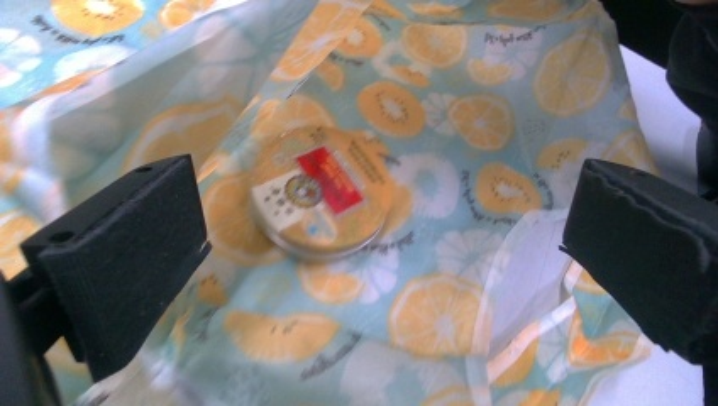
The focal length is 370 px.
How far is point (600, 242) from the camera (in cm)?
7.5
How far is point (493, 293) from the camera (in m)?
0.196
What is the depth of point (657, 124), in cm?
32.5
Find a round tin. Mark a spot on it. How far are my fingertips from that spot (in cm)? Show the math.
Where the fingertips would meet: at (375, 187), depth ~ 10.8 cm
Round tin: at (322, 185), depth ~ 17.8 cm
Ahead = object depth - fingertip depth = 17.8 - 10.8 = 7.0 cm
Right of the fingertips ~ -2.2 cm
Down from the fingertips ~ -0.4 cm
Distance = sqrt(ahead**2 + right**2 + down**2) = sqrt(7.0**2 + (-2.2)**2 + (-0.4)**2) = 7.3 cm
